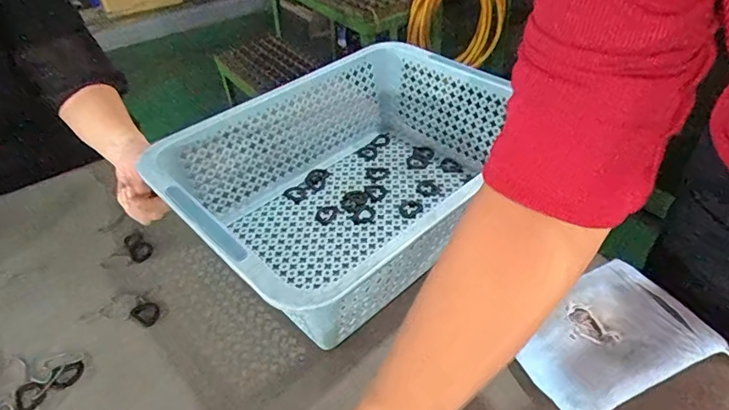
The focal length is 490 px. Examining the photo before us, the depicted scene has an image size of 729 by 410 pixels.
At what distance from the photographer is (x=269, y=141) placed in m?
0.611

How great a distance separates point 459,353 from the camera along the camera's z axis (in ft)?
0.959

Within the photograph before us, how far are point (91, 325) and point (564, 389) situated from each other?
44.4 cm

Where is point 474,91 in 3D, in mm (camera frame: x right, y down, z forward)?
(138, -143, 618)

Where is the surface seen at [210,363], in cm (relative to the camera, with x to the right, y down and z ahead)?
(-14.2, 14.7, 45.3)

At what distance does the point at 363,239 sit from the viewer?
0.564m

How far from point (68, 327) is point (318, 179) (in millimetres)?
327

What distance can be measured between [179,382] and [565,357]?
0.337 m

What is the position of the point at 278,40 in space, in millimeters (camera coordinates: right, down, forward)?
(-375, -718, 2135)

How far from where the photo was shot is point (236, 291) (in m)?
0.519

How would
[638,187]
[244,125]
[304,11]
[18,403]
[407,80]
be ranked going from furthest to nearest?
[304,11], [407,80], [244,125], [18,403], [638,187]

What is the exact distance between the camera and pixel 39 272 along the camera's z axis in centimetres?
55.3

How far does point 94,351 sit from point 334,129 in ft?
1.281

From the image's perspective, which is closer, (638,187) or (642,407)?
(638,187)

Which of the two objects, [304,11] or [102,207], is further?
[304,11]

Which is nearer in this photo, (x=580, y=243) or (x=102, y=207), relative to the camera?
(x=580, y=243)

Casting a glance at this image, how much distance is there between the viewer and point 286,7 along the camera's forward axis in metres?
2.212

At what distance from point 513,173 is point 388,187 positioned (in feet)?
1.107

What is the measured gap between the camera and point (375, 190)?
630 mm

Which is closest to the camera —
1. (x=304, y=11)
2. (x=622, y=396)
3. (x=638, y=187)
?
(x=638, y=187)

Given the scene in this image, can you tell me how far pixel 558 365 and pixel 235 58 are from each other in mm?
1796

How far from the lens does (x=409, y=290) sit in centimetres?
49.5

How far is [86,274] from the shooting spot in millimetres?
546
